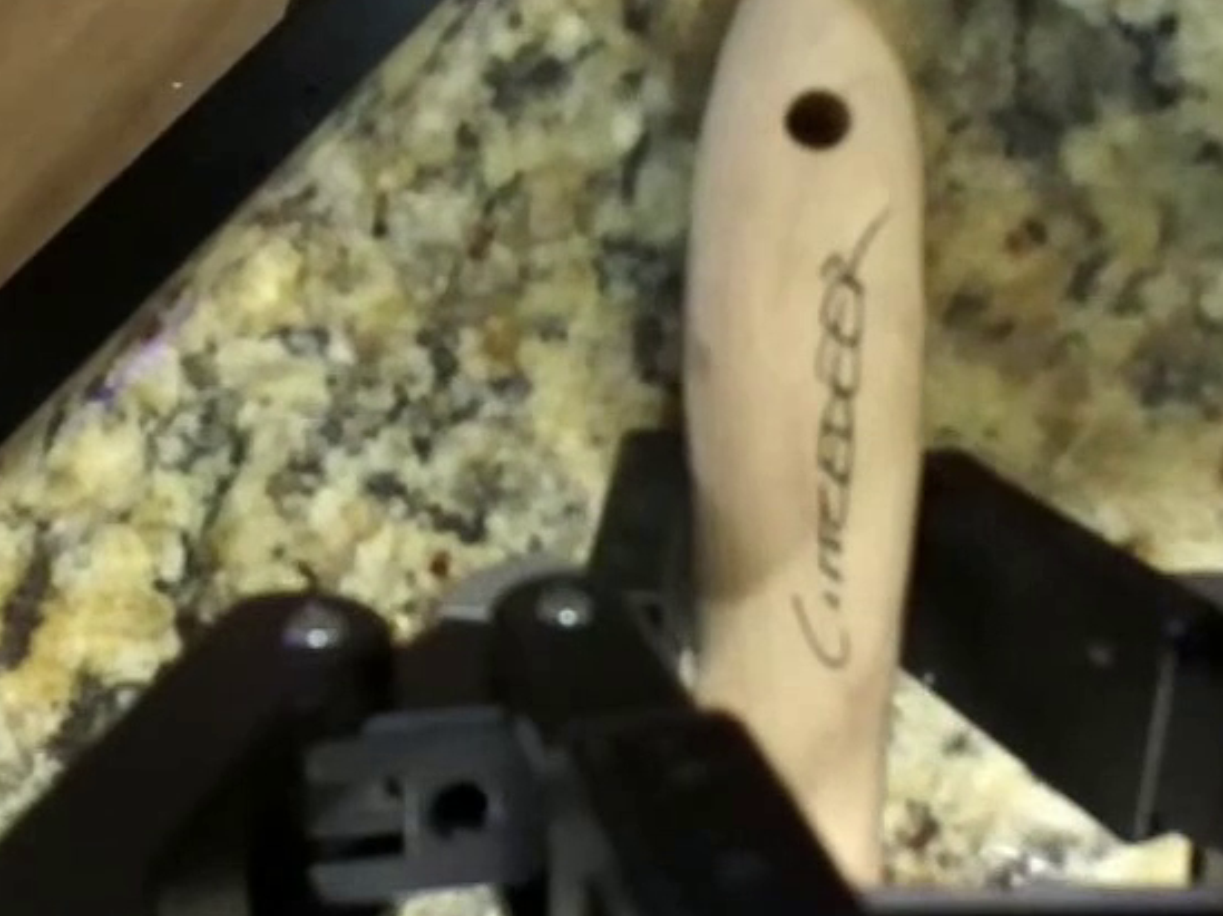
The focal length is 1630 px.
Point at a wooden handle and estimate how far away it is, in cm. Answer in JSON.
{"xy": [809, 152], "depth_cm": 15.6}
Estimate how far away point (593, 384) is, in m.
0.173
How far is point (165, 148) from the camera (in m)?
0.946
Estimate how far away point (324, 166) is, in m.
0.180
